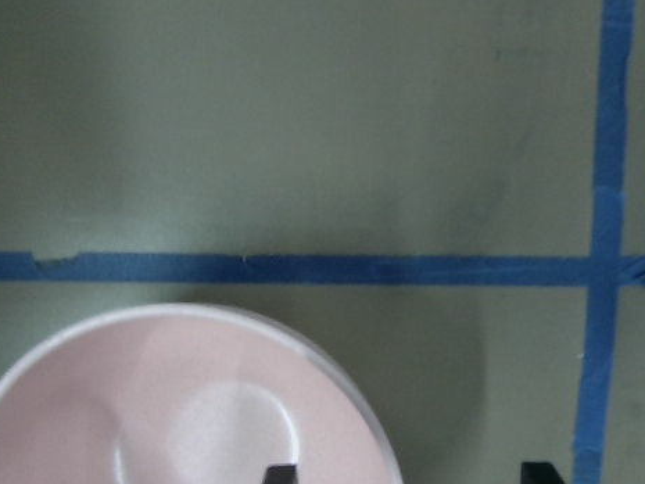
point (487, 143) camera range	8 inches
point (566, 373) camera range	8 inches
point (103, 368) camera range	8 inches
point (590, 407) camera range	8 inches
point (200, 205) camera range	8 inches
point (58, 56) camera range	8 inches
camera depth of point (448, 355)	8 inches
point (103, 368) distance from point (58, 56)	4 inches
